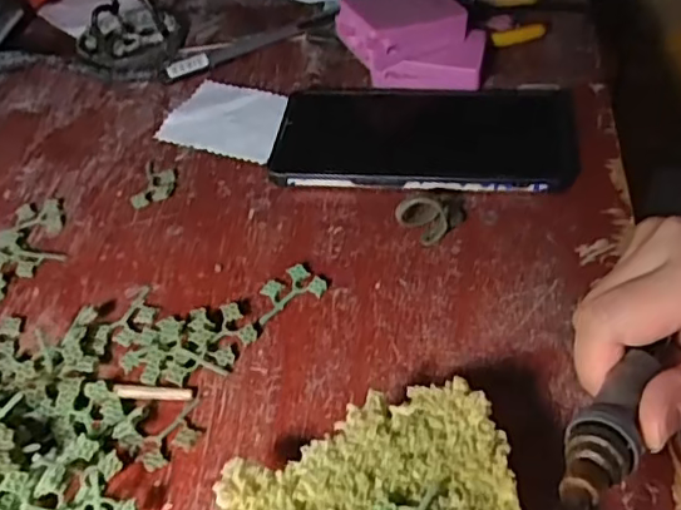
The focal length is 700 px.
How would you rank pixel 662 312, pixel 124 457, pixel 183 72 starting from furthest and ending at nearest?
pixel 183 72
pixel 124 457
pixel 662 312

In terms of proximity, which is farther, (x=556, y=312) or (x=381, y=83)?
(x=381, y=83)

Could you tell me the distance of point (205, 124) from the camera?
0.437 metres

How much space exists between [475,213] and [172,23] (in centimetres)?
27.7

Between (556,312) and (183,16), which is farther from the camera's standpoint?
(183,16)

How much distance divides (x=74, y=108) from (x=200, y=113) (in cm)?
9.0

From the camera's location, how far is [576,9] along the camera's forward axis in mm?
469

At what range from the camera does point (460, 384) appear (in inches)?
10.13

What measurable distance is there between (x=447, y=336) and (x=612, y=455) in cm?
11.2

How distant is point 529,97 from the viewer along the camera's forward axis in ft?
1.351

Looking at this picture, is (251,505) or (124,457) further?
(124,457)

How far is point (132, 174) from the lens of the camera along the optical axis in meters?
0.419

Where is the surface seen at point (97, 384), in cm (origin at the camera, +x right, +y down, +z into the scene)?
(-10.3, 5.5, 31.3)

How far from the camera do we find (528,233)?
347mm

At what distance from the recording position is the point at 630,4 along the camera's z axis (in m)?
0.600

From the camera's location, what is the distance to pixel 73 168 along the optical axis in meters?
0.428

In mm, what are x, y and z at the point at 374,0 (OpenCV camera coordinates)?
(21, -156, 423)

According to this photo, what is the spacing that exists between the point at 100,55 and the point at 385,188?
0.764 ft

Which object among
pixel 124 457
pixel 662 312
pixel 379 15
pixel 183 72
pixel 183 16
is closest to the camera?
pixel 662 312

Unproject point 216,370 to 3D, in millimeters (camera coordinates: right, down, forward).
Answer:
(-54, 50, 317)

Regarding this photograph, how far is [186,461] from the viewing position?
293mm

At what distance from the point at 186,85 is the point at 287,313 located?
21.2 centimetres

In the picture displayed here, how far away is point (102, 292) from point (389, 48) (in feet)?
0.688
